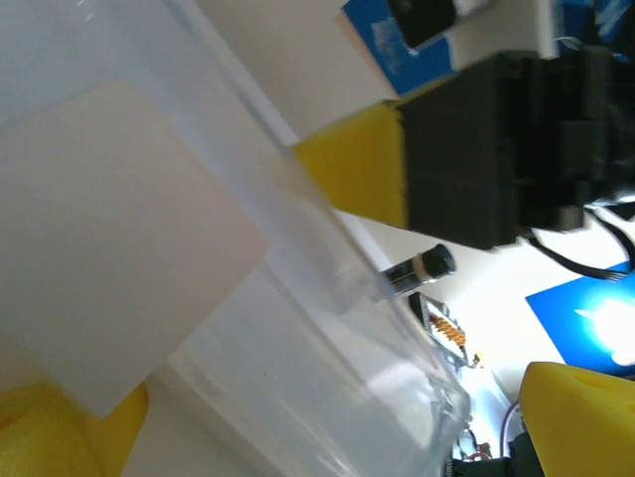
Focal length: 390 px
Input: From the camera, how far is the surface at column 401, row 79? Use centimeters.
Output: Its depth is about 54.6 cm.
Input: How much distance lies between the surface at column 567, row 171 and the surface at column 589, row 187, point to point? Use centimeters.
Output: That's roughly 1.2 cm.
Input: Is the surface at column 514, row 344 farther from the camera than the surface at column 613, row 204? Answer yes or no.
Output: Yes.
